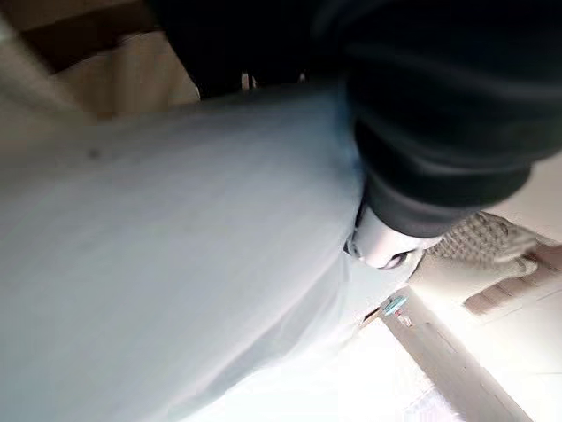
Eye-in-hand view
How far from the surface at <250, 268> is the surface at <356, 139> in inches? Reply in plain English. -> That's roughly 2 in.
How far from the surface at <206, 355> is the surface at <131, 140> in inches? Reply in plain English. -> That's roughly 3 in.
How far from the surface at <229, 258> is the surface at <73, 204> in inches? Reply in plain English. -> That's roughly 2 in.
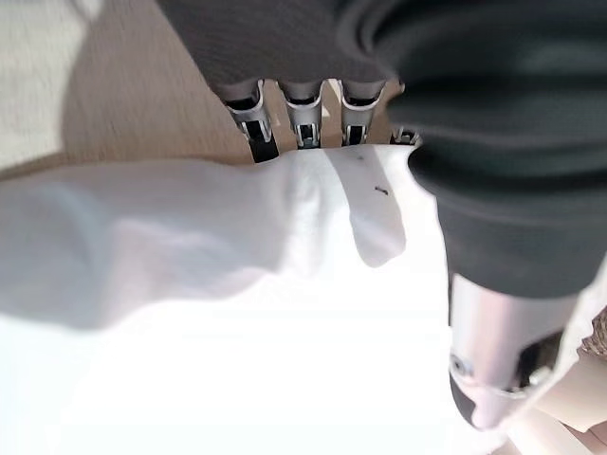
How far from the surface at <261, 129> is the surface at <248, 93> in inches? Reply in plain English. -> That's roughly 1 in.
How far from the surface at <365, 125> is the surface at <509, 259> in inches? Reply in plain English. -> That's roughly 4 in.
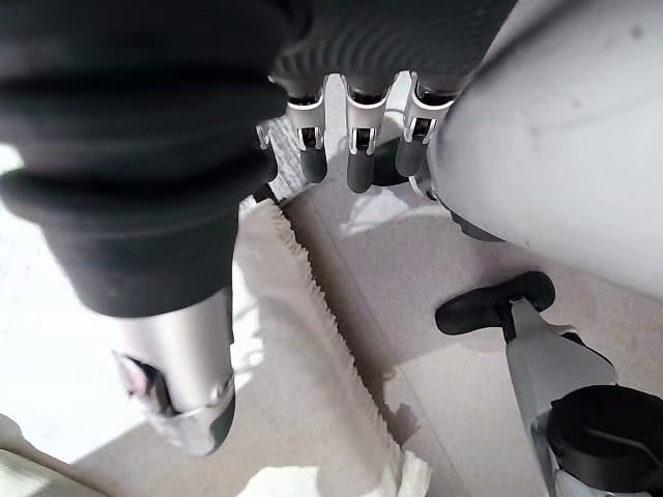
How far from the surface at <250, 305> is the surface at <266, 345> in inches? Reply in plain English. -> That's roughly 2 in.
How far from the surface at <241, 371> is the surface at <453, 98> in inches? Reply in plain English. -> That's roughly 14 in.
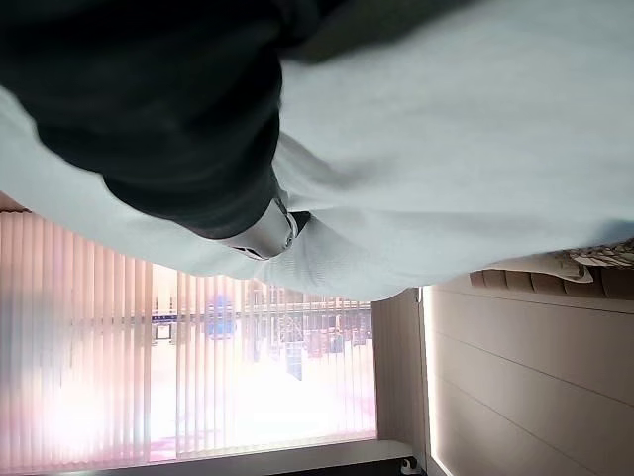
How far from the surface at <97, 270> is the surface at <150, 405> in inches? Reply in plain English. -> That's roughly 32 in.
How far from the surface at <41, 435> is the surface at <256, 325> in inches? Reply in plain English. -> That's roughly 50 in.
